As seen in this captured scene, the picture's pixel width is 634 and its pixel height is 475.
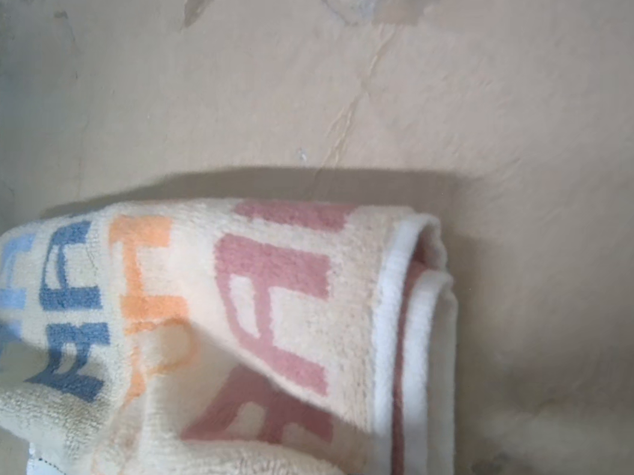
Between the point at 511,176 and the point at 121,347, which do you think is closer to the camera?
the point at 511,176

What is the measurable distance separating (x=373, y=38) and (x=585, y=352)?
0.324ft

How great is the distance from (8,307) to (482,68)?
0.26m

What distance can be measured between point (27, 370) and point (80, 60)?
0.16 m

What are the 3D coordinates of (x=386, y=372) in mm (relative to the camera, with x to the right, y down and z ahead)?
(17, 31, 97)

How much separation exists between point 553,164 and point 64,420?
0.20m

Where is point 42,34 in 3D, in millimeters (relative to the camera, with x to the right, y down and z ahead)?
(-168, -116, 275)

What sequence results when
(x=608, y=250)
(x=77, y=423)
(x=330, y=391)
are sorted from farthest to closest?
(x=77, y=423) → (x=330, y=391) → (x=608, y=250)

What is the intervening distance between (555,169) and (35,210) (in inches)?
11.79

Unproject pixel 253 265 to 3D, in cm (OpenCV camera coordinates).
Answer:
(-1.8, 0.8, 12.1)

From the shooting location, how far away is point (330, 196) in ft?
0.43

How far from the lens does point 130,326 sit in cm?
16.7

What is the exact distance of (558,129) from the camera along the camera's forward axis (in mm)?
93

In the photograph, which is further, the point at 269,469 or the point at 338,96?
the point at 338,96

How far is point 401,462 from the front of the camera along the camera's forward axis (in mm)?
96

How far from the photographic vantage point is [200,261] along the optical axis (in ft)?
0.44

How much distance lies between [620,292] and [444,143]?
5.4 centimetres

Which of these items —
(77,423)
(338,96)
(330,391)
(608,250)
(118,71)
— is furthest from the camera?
(118,71)

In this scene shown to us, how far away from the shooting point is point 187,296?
0.476 feet

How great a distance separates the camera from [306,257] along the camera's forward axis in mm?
110

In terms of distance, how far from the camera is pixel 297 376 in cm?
11.6

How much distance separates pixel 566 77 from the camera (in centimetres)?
9.3
